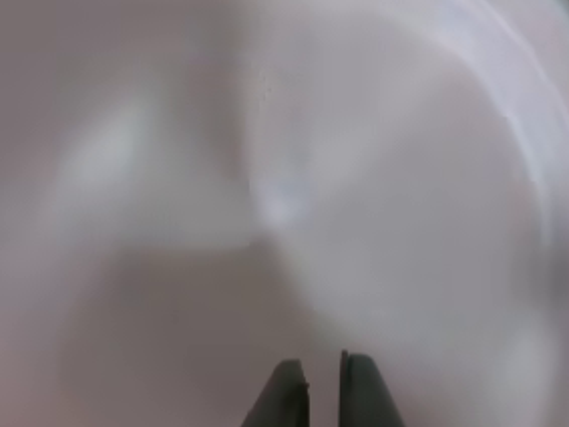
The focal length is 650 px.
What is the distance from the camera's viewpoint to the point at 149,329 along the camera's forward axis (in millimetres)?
148

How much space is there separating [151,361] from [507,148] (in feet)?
0.290

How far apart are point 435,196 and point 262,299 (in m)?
0.044

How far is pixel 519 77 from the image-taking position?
12.6cm

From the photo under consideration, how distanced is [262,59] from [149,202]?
4.1cm

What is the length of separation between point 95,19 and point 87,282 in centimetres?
5.7

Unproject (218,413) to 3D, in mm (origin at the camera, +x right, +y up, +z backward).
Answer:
(-14, -43, -145)

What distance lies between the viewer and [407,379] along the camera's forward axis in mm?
143

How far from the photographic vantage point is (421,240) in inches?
5.47

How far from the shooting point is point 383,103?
13.4cm

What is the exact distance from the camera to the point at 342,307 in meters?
0.144

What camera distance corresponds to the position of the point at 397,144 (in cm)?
13.6

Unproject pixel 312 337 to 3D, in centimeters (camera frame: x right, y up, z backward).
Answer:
(0.6, -2.7, -14.5)

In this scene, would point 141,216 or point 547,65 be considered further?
point 141,216

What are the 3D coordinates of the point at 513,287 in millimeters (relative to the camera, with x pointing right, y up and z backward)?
(48, -15, -137)

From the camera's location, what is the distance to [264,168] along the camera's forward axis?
0.469 ft

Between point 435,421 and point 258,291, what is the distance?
0.047 metres

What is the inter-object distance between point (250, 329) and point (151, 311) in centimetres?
2.2

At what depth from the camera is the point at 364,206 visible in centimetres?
14.0
